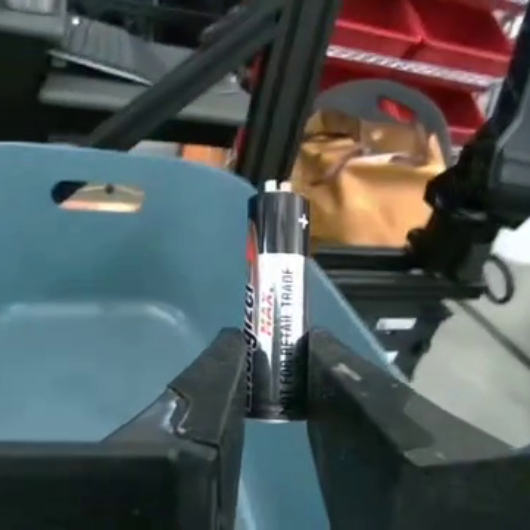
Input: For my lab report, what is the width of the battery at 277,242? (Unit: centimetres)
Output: 1.2 centimetres
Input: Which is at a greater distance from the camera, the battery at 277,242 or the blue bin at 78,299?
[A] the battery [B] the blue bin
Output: B
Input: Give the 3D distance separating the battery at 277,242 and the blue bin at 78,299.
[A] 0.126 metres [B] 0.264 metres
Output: B
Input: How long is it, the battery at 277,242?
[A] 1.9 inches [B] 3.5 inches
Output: A
